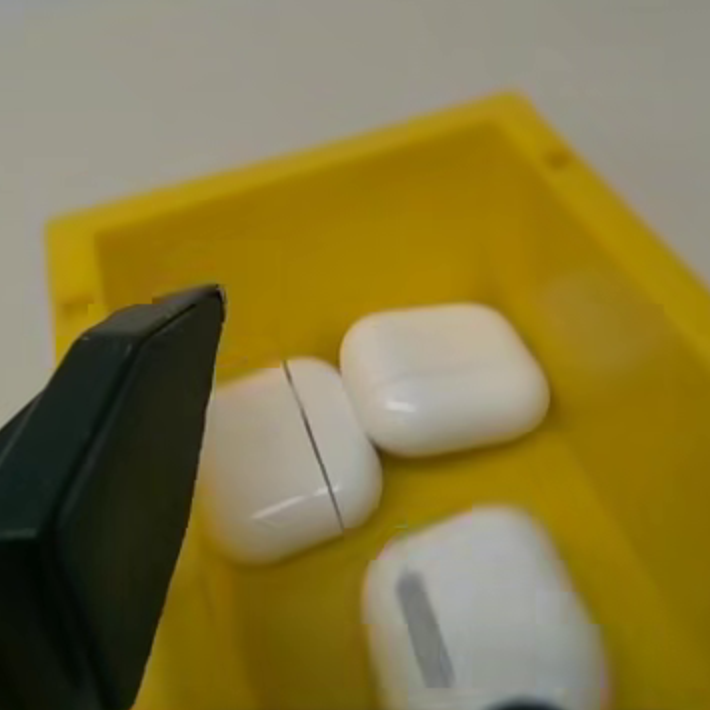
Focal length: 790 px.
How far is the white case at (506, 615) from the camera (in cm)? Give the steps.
Real span ≈ 4.4 cm
Opposite edges: (365, 624), (586, 610)
Apparent span = √((586 − 365)² + (624 − 610)²) = 221 px
Depth = focal length × real span ÷ apparent span = 790 × 4.4 ÷ 221 = 15.7 cm
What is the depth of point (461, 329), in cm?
19.1
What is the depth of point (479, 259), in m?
0.211
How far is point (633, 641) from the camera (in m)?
0.162
